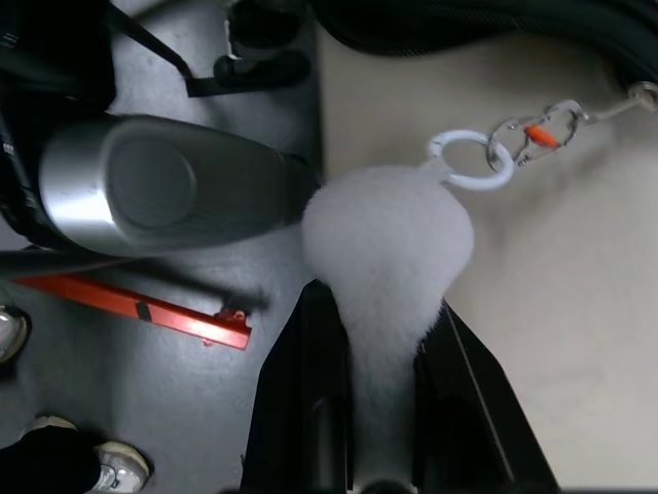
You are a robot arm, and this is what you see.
* **more remote of pixel <63, 418> and pixel <412, 325>:** Pixel <63, 418>
* **more remote of pixel <381, 235> and pixel <145, 202>:** Pixel <145, 202>
* **more remote of pixel <337, 216> and pixel <174, 416>:** Pixel <174, 416>
* **depth at pixel <474, 338>:** 6.8 centimeters
* **distance pixel <63, 418> to pixel <174, 416>:** 25.1 centimeters
